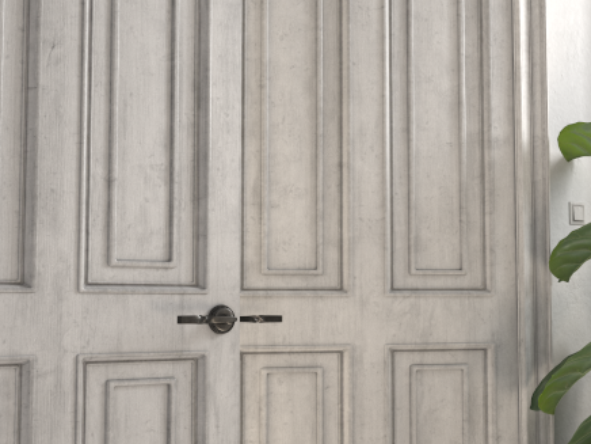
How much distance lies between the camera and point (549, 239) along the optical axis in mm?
4007

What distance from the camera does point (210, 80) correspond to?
3373 mm

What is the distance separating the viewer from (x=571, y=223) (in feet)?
13.6

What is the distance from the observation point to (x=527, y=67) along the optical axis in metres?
4.06

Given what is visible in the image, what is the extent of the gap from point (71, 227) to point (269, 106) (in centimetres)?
99

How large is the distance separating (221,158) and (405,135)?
2.71 ft

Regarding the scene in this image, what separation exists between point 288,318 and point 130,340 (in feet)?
2.47

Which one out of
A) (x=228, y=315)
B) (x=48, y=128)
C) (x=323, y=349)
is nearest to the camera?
(x=48, y=128)

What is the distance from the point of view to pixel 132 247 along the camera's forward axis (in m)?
3.24

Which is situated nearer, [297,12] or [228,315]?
[228,315]

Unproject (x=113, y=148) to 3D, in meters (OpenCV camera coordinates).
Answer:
(-0.48, -0.19, 3.21)

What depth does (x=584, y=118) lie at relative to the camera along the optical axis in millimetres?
4219

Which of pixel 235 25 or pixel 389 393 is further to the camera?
pixel 389 393

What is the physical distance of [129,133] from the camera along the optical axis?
10.7ft

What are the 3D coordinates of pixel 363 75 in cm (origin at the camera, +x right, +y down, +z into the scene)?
(23, -48, 394)

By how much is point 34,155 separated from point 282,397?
1.21m

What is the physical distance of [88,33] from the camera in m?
3.20

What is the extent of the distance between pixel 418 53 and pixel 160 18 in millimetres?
1031

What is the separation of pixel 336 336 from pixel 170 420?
776mm

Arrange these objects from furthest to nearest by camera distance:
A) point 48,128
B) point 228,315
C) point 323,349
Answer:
point 323,349 > point 228,315 > point 48,128

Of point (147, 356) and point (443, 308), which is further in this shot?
point (443, 308)

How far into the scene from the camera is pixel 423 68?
13.1 feet

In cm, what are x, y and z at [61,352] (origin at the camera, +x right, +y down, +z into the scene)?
(-58, 33, 308)
